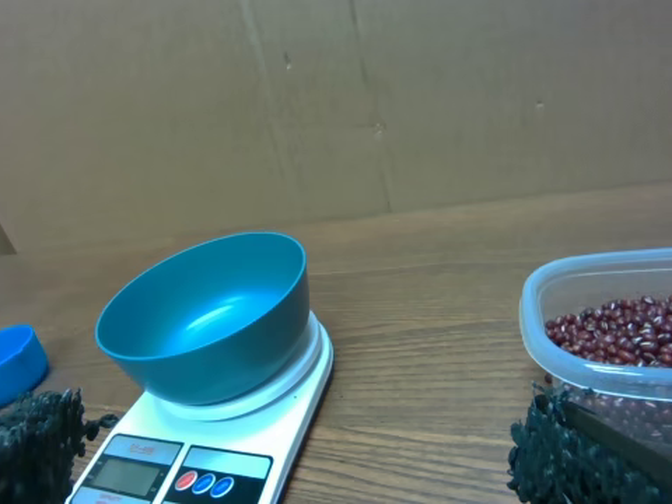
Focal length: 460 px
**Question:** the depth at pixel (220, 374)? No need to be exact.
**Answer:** Around 11 in

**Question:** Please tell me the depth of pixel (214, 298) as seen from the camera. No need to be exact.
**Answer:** Around 17 in

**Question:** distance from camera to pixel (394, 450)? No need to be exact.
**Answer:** Around 12 in

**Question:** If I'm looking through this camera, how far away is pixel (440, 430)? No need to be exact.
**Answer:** Around 12 in

